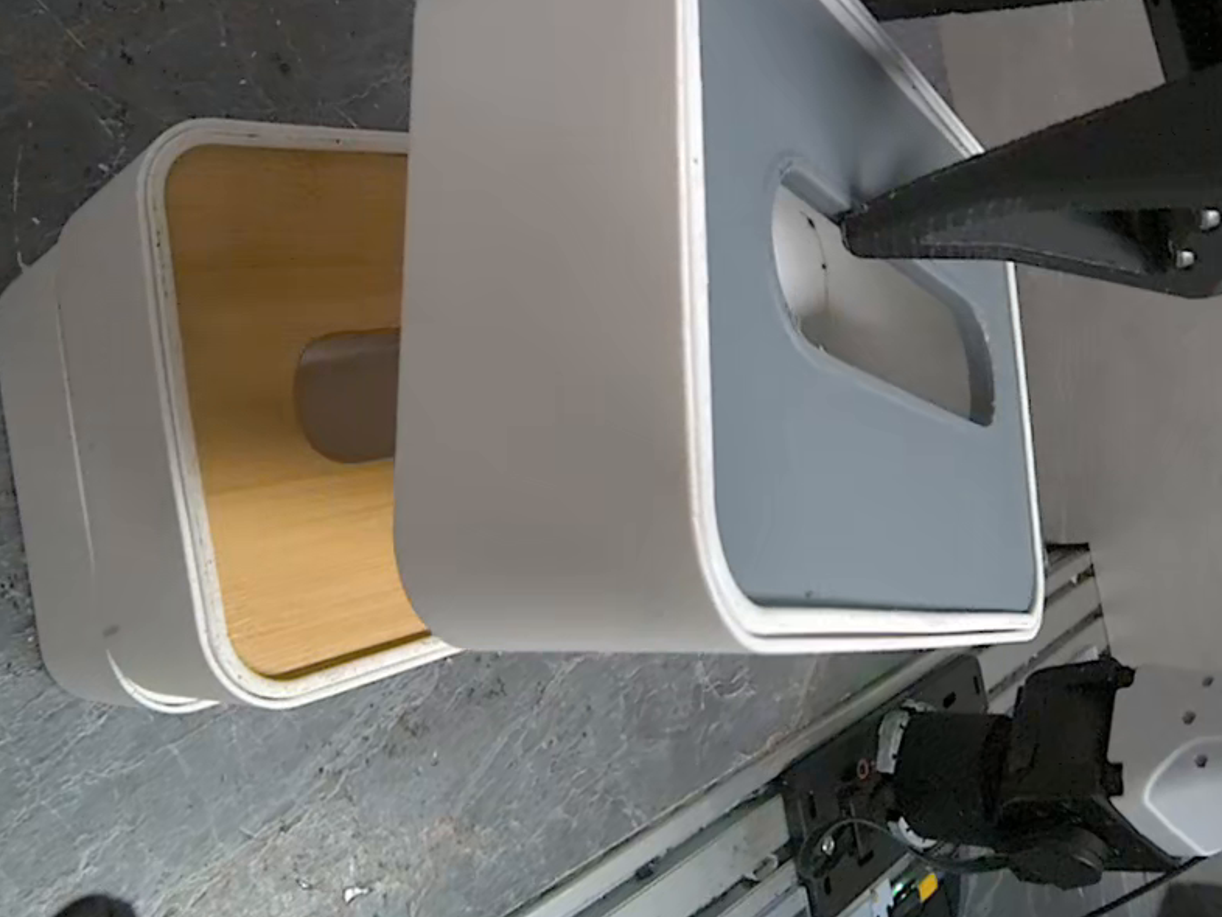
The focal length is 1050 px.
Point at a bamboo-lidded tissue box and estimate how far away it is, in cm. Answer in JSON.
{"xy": [280, 381], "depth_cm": 23.6}
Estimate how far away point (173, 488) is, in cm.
21.7
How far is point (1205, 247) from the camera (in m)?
0.183
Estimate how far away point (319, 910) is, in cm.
33.9
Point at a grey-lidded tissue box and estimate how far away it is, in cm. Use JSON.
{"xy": [568, 285], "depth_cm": 13.9}
